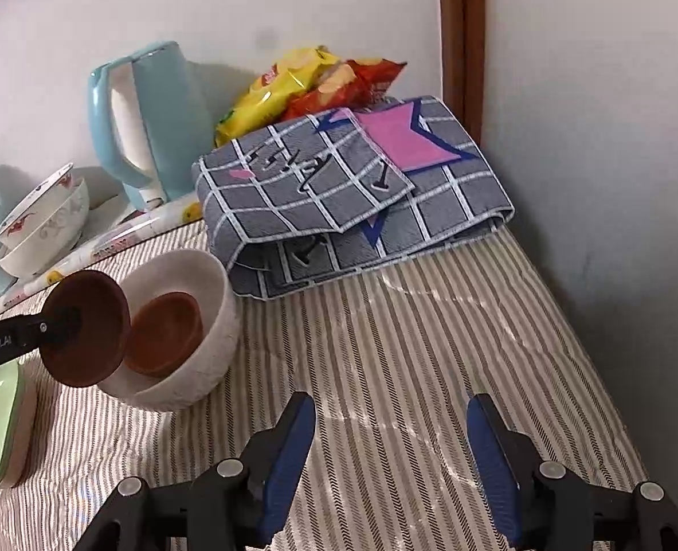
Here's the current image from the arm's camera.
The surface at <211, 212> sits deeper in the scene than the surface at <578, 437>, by 12 centimetres.
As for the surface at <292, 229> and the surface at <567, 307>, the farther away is the surface at <567, 307>.
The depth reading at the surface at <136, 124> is 33 centimetres.
